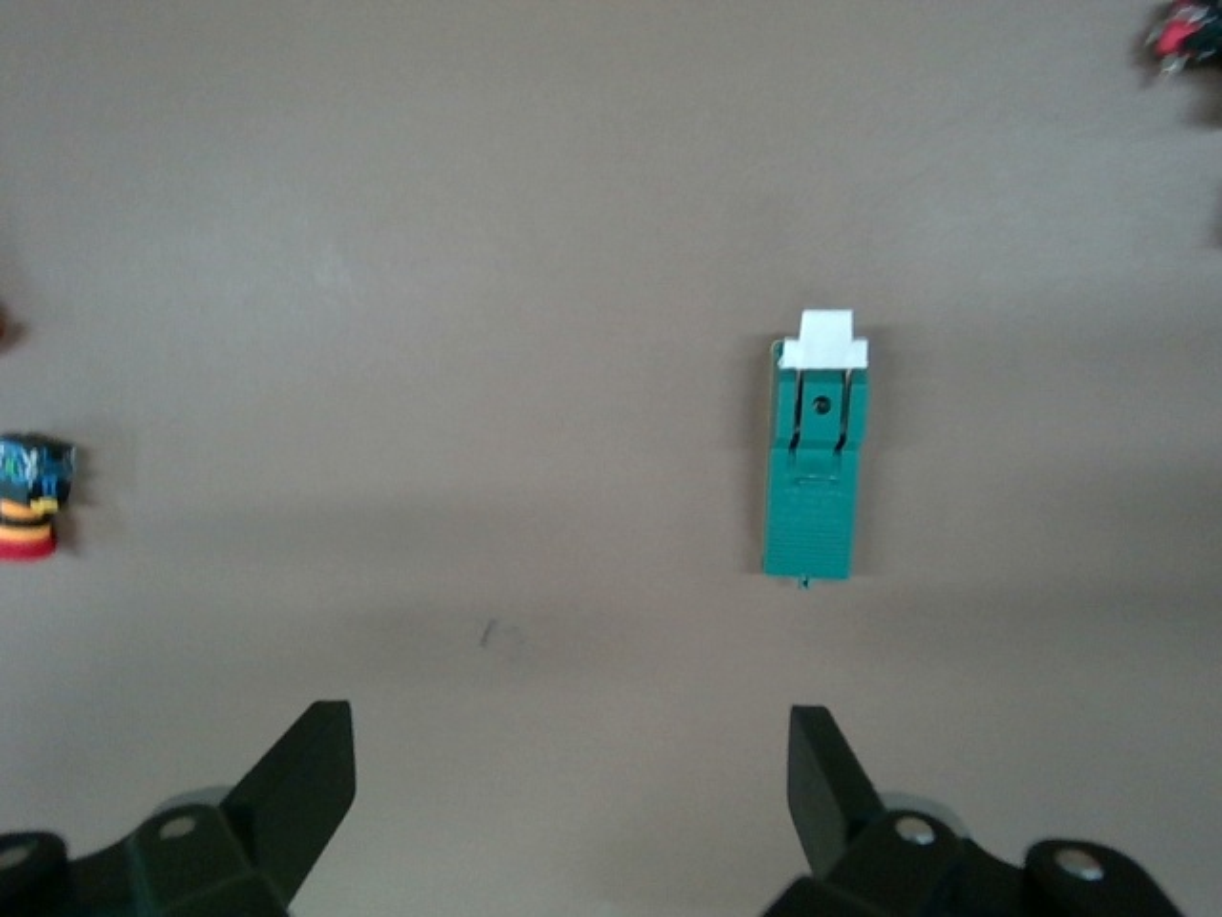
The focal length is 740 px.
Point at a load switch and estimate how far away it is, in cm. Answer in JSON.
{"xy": [818, 459], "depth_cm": 36.3}
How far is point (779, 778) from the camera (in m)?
0.425
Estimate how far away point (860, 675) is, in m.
0.410
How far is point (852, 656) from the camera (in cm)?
40.9
